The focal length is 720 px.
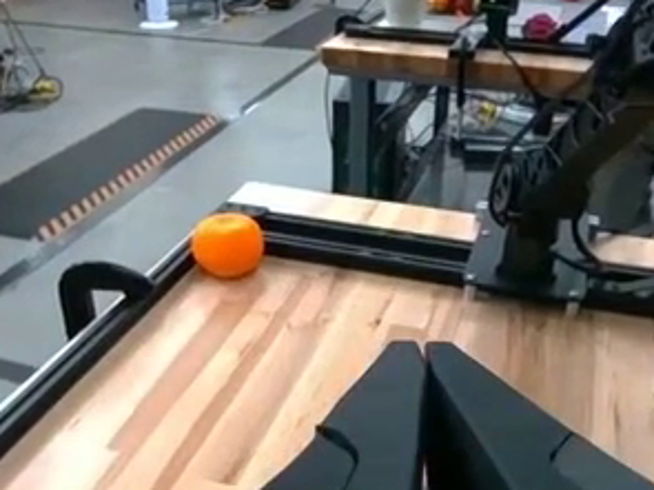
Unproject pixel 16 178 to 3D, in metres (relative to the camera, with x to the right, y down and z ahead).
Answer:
(-1.341, -0.288, 3.189)

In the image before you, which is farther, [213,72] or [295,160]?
[213,72]

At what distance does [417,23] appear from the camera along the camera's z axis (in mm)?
1916

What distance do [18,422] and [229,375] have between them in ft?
0.577

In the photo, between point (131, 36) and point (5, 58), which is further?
point (131, 36)

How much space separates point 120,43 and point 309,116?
82.55 inches

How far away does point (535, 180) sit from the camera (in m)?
0.702

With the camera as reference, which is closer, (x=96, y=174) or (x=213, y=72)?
(x=96, y=174)

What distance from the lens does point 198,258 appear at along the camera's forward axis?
0.802 metres

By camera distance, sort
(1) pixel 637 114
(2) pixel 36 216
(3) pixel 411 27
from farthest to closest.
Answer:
1. (2) pixel 36 216
2. (3) pixel 411 27
3. (1) pixel 637 114

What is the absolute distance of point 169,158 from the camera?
11.085 feet

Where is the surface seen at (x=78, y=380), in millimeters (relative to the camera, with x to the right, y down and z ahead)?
(-222, 121, 655)

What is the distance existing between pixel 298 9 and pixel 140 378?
5.775 meters

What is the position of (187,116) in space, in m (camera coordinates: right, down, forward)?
(-0.734, -0.681, 3.862)

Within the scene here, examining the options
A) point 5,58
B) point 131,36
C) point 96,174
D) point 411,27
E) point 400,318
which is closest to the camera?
point 400,318

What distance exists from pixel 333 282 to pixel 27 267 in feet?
6.660

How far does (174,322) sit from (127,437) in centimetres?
16.3

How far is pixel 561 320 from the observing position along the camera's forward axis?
72.4 centimetres

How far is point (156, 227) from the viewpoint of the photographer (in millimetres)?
2779

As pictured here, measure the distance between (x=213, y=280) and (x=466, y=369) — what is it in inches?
28.45

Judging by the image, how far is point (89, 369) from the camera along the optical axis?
66.7cm

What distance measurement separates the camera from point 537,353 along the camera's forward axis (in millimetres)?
677

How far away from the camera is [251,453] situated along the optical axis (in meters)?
0.570
